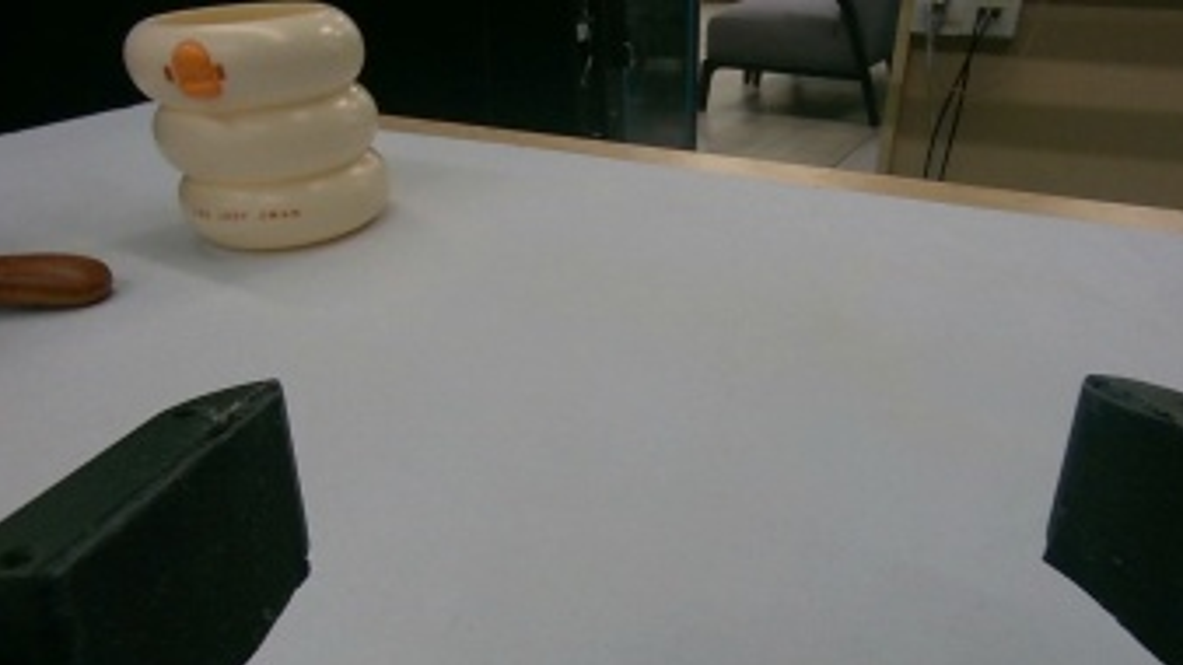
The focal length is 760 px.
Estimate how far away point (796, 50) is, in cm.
301.0
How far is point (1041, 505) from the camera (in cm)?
20.2
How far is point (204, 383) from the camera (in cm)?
27.1
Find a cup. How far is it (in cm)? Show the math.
Location: (243, 68)
Endpoints: (159, 144), (372, 101)
Size in pixels = sqrt((372 - 159)**2 + (144 - 101)**2) = 217 px
Actual size ~ 9.7 cm
Distance from the camera = focal length * actual size / size in pixels = 760 * 9.7 / 217 = 34.0 cm
